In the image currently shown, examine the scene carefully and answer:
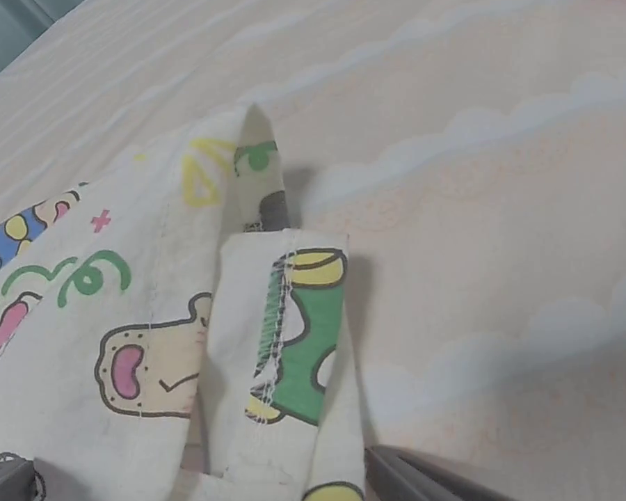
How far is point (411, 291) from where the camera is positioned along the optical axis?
0.363 feet

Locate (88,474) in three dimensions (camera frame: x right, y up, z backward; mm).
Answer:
(-49, -53, -63)

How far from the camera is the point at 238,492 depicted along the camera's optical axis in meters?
0.069

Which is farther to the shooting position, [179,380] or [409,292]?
[409,292]

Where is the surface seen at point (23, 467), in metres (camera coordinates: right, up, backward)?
(-0.068, -0.055, -0.059)

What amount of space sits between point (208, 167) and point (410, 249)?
67 mm

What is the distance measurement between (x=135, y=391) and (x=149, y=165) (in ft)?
0.231

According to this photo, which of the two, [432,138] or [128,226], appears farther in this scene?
[432,138]

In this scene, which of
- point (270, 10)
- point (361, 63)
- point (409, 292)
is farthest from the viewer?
point (270, 10)

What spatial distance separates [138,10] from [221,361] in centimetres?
54.0

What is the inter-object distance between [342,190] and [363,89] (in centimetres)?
5.8

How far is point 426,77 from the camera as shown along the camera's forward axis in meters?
0.157

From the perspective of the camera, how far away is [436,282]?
110 mm

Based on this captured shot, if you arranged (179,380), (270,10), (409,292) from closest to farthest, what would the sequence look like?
(179,380) → (409,292) → (270,10)

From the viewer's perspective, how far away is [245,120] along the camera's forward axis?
11.0cm

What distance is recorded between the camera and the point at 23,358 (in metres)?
0.079

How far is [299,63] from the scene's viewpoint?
190mm

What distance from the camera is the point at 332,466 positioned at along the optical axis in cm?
7.9

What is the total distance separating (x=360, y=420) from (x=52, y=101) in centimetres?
47.4

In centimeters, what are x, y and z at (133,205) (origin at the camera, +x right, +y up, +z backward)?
(-5.3, 1.4, -9.9)

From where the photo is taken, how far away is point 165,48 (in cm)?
28.0

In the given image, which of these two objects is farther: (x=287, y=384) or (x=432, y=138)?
(x=432, y=138)

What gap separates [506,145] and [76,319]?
153 millimetres
